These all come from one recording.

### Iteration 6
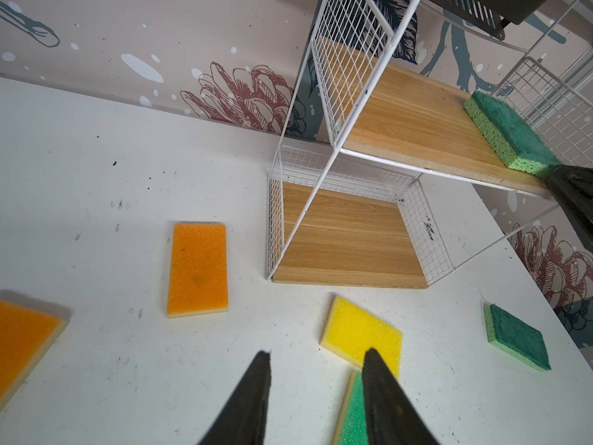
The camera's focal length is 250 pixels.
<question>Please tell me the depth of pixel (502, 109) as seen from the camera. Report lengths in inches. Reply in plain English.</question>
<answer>I'd estimate 11.5 inches.</answer>
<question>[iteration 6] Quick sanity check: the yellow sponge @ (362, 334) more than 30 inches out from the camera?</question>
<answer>no</answer>

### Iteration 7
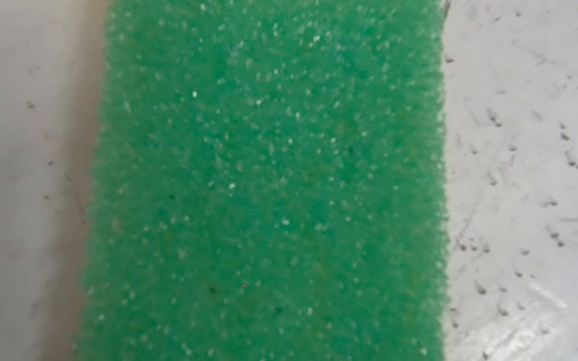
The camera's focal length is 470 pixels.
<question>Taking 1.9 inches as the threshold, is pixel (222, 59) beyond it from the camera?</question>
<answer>yes</answer>
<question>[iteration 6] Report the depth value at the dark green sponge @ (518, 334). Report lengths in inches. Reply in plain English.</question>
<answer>I'd estimate 17.4 inches.</answer>
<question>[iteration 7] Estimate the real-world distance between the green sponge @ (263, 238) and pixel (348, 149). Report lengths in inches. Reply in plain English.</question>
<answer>Just about 0.9 inches.</answer>
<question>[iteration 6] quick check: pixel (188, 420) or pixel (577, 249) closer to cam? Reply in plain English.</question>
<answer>Should be pixel (188, 420).</answer>
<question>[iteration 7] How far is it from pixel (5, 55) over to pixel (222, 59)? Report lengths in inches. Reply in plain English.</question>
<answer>I get 2.2 inches.</answer>
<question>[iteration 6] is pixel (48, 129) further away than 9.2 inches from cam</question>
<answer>yes</answer>
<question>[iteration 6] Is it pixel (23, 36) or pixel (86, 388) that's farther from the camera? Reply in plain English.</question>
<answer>My answer is pixel (23, 36).</answer>
